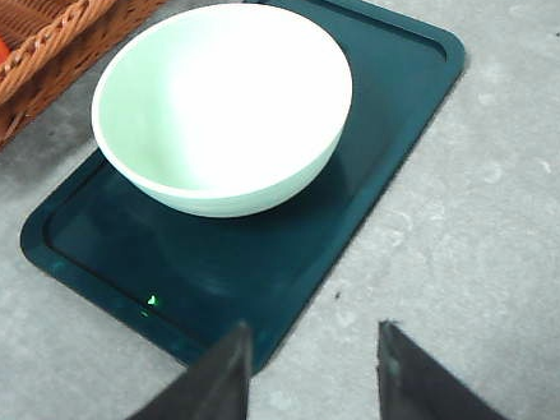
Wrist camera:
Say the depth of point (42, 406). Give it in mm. 288
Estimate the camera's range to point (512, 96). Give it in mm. 357
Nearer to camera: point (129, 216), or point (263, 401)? point (263, 401)
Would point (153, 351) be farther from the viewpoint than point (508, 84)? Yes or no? no
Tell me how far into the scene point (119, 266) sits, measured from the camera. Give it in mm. 321
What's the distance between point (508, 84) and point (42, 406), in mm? 322
